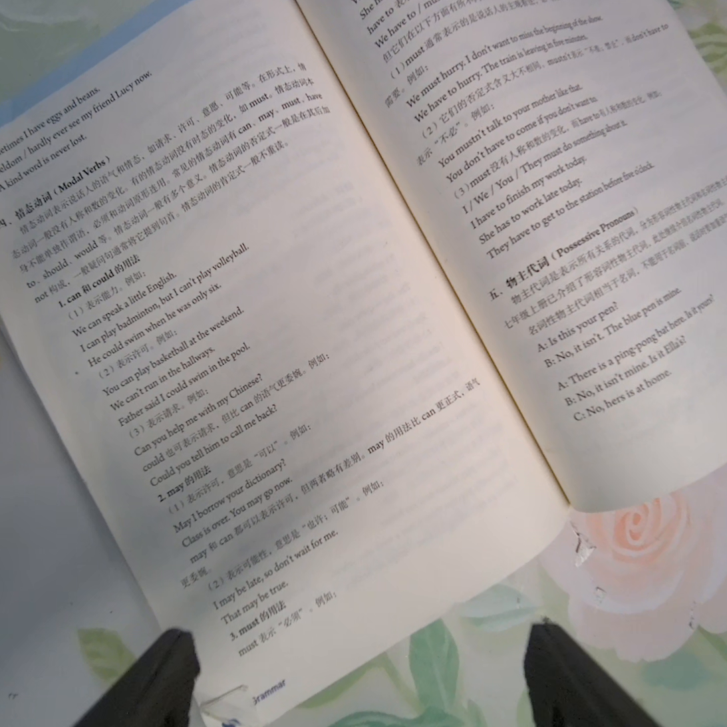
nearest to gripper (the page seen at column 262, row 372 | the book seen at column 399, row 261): the page
